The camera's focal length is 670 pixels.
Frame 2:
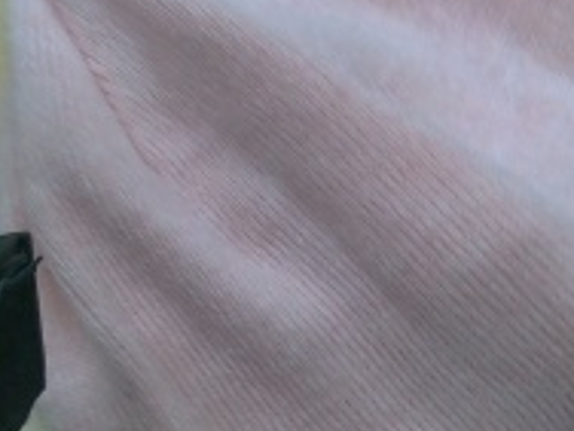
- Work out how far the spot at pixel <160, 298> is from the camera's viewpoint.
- 13.7 cm
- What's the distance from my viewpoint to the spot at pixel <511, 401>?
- 12.3 cm
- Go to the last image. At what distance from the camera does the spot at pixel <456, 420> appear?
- 12.5 cm
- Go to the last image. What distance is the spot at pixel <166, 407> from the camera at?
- 12.7 cm
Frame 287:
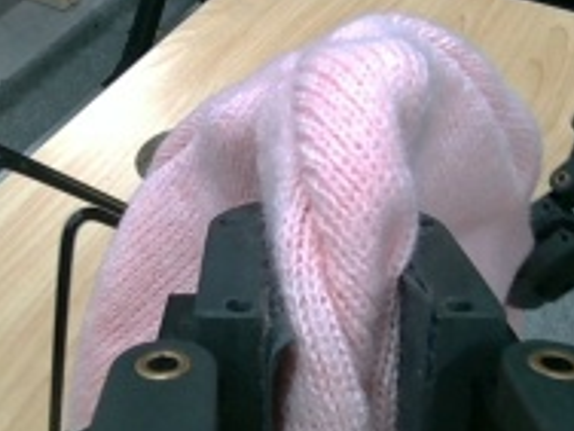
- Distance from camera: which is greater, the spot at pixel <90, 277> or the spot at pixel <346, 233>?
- the spot at pixel <90, 277>
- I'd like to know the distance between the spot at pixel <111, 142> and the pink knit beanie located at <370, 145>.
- 34.9 cm
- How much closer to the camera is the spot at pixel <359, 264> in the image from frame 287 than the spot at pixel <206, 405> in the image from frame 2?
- 3.9 cm
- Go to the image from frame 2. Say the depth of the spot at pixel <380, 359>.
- 13.0 cm
